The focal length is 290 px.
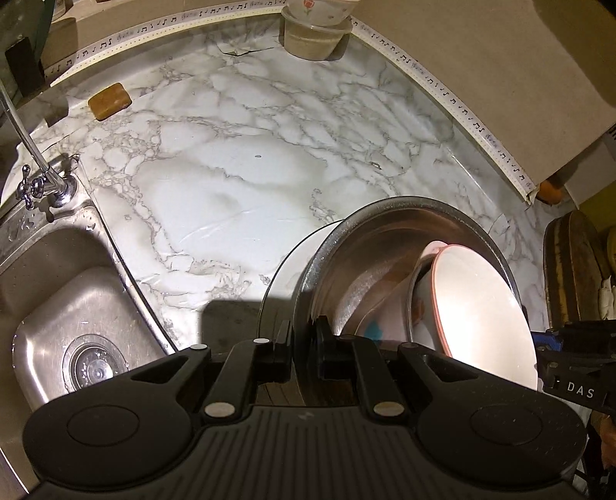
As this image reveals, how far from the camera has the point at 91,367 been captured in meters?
0.308

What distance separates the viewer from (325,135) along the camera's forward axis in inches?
13.01

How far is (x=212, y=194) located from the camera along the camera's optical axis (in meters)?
0.265

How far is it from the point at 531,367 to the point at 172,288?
11.23 inches

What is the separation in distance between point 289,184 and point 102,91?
0.940ft

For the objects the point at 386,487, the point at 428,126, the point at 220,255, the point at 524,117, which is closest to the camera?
the point at 386,487

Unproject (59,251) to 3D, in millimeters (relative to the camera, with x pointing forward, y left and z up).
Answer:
(258, 300, 5)

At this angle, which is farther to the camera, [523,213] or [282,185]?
[523,213]

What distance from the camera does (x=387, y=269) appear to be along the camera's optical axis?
0.173 m

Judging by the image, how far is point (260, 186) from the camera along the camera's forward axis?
0.280 meters

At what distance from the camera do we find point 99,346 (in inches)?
12.52

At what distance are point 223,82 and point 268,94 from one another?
0.066 meters

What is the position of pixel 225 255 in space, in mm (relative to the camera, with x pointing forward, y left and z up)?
(246, 69, 0)

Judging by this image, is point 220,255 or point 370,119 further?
point 370,119

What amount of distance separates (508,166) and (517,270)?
157 mm

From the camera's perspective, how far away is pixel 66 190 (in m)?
0.238

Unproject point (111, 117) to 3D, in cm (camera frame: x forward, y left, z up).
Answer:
(26.7, 24.0, 17.2)

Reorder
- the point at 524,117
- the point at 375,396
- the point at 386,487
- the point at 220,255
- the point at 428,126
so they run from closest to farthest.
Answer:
the point at 386,487, the point at 375,396, the point at 220,255, the point at 524,117, the point at 428,126

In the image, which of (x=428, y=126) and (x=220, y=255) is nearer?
(x=220, y=255)

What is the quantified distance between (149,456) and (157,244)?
0.735 ft

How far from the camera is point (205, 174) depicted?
270mm

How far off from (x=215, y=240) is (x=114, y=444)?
8.63 inches

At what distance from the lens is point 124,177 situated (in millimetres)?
247
